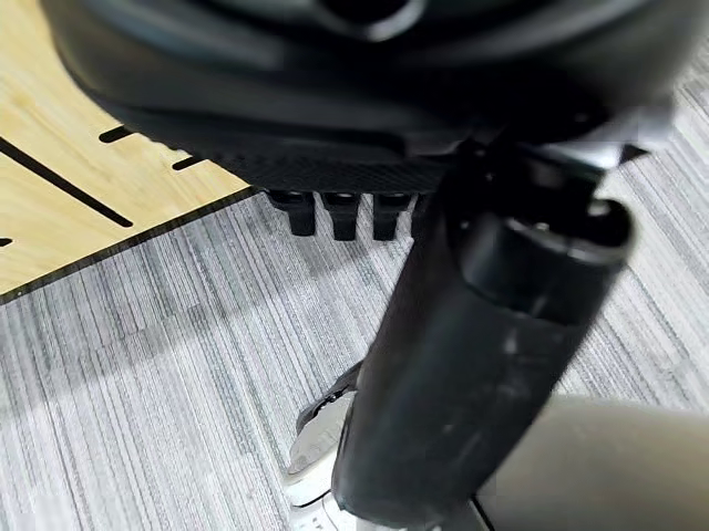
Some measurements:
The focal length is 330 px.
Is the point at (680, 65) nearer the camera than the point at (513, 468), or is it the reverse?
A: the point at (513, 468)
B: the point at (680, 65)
B: the point at (680, 65)
